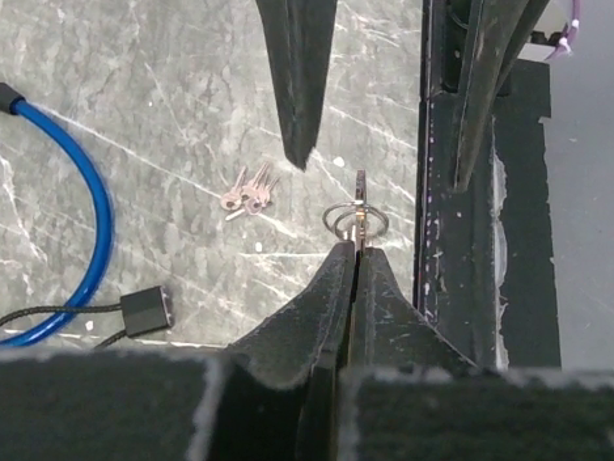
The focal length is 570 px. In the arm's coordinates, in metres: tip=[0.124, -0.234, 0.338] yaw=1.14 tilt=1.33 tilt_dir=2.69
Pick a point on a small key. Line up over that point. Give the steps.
Small key: at (231, 201)
Spot straight below the gripper: (331, 390)
Offset right in the picture ≈ -0.096 m
Offset up in the picture ≈ 0.153 m
Picture right, in the arm's axes = (cos(yaw), sin(yaw)) = (cos(1.14), sin(1.14)) = (0.418, 0.909)
Picture up, in the arm's axes = (-sin(yaw), cos(yaw)) = (-0.909, 0.418)
Move = offset right × picture right + offset up × picture up = -0.096 × (0.418, 0.909) + 0.153 × (-0.909, 0.418) = (-0.179, -0.023) m
Target = tip + move = (0.124, -0.234) + (-0.179, -0.023) = (-0.055, -0.257) m
Distance to move = √((-0.179)² + (-0.023)²) = 0.180 m
Lined up to begin with (within 0.02 m)? 0.180 ≥ 0.02, so no
